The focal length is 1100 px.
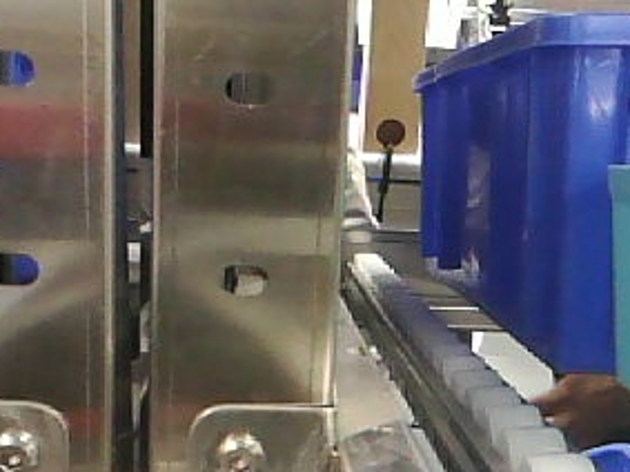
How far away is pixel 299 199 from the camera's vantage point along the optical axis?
0.279 m

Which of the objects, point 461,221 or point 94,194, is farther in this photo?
point 461,221

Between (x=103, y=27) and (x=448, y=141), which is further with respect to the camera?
(x=448, y=141)

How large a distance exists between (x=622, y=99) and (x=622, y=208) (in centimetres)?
5.2

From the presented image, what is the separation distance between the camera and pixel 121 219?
275 millimetres

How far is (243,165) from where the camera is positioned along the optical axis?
27.7 centimetres

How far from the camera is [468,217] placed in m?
0.788

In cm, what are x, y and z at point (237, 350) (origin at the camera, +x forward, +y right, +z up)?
(28.9, -2.1, -3.0)

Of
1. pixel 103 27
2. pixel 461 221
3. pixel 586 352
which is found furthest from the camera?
pixel 461 221

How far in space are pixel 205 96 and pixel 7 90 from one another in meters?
0.048

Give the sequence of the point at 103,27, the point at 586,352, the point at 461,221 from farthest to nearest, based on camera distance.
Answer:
the point at 461,221, the point at 586,352, the point at 103,27

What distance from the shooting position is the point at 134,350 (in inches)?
11.42

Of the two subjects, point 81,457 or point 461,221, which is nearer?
point 81,457

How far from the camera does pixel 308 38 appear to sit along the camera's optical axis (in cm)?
26.9

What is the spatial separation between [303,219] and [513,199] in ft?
1.213

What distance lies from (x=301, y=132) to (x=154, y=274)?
5.3 cm

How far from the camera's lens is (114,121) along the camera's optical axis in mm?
266

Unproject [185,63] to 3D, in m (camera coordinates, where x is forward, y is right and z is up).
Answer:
(0.270, -0.032, 0.042)

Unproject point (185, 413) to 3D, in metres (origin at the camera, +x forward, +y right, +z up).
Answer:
(0.292, -0.035, -0.047)

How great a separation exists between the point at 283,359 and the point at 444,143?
59.0 cm

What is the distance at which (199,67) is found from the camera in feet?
0.889

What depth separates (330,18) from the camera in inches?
10.51

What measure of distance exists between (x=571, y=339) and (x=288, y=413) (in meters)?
0.296
